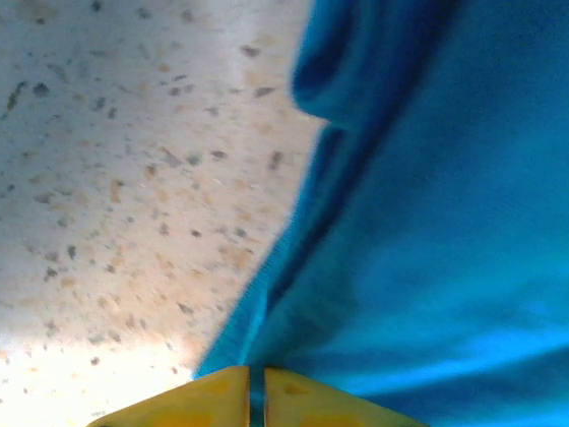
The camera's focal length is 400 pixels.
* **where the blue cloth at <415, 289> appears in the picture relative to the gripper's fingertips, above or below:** above
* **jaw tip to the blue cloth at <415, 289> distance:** 2 in
